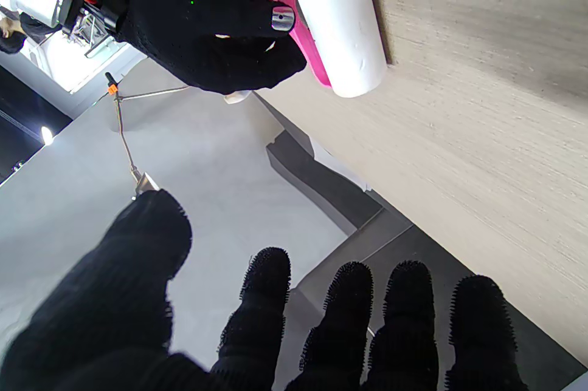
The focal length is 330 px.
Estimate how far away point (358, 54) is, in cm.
23.1
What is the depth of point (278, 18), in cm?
23.1
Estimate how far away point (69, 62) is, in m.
4.702
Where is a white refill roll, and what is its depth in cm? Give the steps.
Location: (341, 20)
Opposite edges: (318, 52), (378, 28)
Span in pixels = √((378 - 318)² + (52 - 28)²) = 65 px
True span ≈ 4.3 cm
Depth = focal length · true span / span in pixels = 330 · 4.3 / 65 = 21.8 cm
